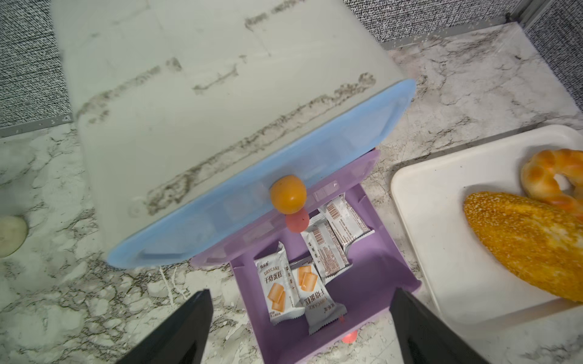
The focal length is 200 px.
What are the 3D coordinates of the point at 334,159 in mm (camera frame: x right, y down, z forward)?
(26, -17, 143)

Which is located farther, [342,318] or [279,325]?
[279,325]

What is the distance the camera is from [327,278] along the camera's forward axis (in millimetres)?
263

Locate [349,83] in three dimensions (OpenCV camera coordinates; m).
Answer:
(0.028, -0.051, 0.108)

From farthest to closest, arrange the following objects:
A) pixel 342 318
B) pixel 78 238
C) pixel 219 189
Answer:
1. pixel 78 238
2. pixel 342 318
3. pixel 219 189

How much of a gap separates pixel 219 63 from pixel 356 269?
276 mm

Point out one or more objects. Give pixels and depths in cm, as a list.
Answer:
- bottom purple drawer (363, 284): 28.1 cm

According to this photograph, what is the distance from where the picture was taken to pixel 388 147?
32.3cm

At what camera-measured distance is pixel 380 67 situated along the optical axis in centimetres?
11.1

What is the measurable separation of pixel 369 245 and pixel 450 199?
0.136 metres

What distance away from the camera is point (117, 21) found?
0.129 meters

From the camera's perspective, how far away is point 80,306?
0.979 feet

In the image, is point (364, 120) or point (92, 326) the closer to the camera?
point (364, 120)

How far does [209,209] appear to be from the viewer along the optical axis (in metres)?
0.109

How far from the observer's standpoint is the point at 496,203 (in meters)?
0.264

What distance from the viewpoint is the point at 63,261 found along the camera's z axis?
12.60 inches

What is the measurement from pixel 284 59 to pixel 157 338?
0.128 m

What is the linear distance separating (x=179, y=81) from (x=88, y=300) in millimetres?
374
